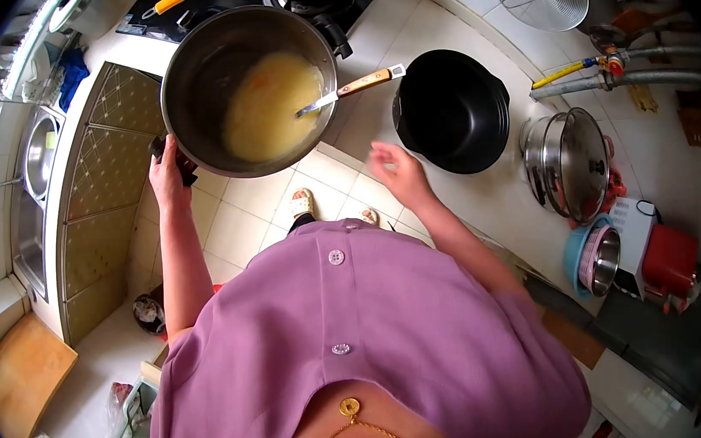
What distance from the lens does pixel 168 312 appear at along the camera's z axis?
31.5 centimetres

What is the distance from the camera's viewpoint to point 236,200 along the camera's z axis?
1.208 meters

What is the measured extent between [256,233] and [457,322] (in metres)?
1.221

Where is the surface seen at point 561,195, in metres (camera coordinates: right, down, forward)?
(0.496, -0.066, 0.471)

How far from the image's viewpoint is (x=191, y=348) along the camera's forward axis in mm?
199

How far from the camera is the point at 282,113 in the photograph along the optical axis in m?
0.505

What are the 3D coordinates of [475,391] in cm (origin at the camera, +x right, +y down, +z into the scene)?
(9.2, 12.5, 14.6)

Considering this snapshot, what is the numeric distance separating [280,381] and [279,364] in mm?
15

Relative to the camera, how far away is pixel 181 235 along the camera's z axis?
32.7cm

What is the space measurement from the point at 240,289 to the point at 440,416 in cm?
20.3

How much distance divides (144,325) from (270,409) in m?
1.417

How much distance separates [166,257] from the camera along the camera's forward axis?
0.323 meters

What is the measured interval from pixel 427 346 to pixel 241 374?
0.150 metres

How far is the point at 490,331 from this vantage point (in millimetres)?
177

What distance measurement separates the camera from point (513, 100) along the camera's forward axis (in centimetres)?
63.6

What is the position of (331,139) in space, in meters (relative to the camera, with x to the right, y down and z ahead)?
(-0.042, -0.174, 0.551)

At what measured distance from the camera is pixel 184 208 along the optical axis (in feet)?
1.115
